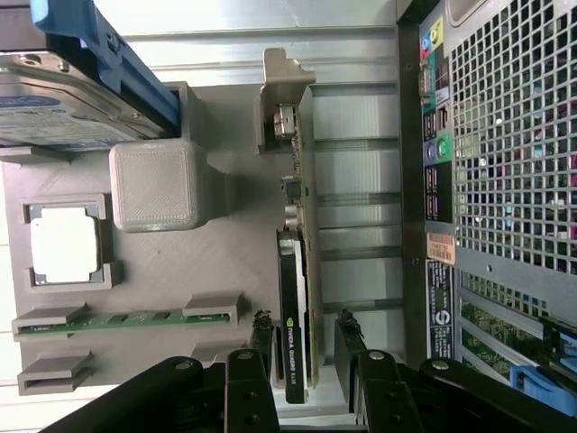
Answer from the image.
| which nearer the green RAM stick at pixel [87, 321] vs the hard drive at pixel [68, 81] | hard drive |
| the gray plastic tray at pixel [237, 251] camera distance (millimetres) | 254 |
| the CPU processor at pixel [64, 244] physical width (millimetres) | 43 |
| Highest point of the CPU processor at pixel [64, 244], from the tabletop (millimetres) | 25 |
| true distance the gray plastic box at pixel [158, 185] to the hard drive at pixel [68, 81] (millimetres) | 49 |
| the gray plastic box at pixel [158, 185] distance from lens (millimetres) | 110 |
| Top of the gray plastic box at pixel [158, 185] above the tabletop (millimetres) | 148 |
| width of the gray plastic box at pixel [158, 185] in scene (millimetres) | 29 |
